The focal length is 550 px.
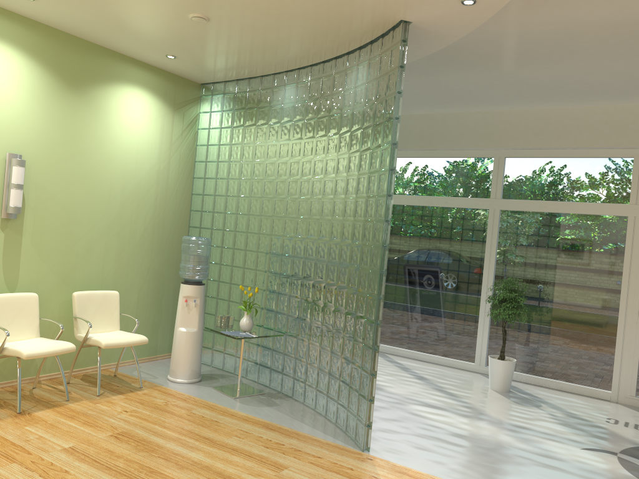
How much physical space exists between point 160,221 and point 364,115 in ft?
9.49

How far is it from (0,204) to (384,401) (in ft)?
13.4

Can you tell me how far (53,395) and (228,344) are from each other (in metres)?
1.91

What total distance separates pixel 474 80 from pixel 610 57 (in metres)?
1.43

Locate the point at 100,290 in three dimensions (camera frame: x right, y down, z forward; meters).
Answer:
(-2.30, 0.53, 5.82)

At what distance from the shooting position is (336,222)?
5085 mm

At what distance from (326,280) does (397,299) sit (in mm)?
3186

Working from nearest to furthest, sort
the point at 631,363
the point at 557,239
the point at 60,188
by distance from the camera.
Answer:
the point at 60,188, the point at 631,363, the point at 557,239

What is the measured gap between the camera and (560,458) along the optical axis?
455cm

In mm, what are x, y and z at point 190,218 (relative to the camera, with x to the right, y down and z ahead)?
(-1583, -256, 6766)

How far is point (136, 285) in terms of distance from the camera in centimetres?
620

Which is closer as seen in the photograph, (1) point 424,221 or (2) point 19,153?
(2) point 19,153

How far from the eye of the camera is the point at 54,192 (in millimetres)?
5308

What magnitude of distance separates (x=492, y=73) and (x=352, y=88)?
1.74 meters

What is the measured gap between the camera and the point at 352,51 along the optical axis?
5.08m

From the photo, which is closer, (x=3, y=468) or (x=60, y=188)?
(x=3, y=468)

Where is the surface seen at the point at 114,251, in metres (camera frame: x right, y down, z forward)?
(-2.19, 0.13, 5.92)

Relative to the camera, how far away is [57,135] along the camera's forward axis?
5288 mm

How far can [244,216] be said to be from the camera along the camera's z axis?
6.23 metres

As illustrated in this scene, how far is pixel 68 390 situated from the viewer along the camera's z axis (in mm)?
5117

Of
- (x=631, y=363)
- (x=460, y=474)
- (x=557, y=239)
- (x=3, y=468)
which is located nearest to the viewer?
(x=3, y=468)

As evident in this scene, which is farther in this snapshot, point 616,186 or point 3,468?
point 616,186

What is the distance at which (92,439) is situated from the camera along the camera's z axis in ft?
13.3
